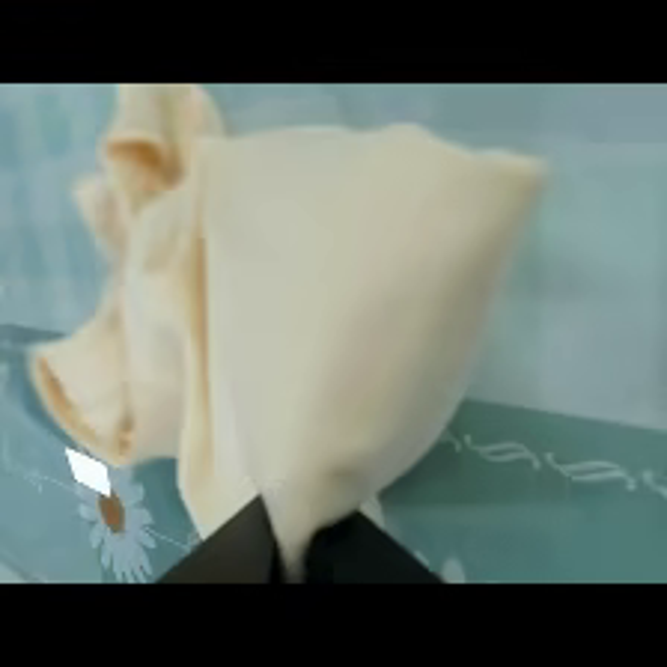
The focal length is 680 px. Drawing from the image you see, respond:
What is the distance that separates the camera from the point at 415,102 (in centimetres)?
24.6

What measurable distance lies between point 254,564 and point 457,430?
0.505 ft

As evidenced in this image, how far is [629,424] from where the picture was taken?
0.224 meters

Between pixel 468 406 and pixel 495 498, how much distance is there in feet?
0.125

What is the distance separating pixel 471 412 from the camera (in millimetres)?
268

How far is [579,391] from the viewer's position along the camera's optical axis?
0.232 metres

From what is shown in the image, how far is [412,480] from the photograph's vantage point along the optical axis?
300 mm

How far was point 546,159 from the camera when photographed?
221 mm

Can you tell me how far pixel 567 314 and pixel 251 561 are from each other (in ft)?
0.471

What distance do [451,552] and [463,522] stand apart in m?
0.017

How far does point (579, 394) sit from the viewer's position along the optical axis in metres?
0.232

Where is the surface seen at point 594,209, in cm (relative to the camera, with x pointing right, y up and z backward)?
(9.5, 5.0, -21.3)

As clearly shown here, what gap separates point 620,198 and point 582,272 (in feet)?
0.081

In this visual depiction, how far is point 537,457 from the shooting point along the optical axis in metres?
0.252

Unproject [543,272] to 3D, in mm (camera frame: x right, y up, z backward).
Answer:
(85, 33, -230)

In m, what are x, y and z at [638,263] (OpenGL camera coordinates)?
(0.104, 0.032, -0.204)

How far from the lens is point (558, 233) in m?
0.223

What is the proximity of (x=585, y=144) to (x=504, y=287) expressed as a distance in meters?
0.052
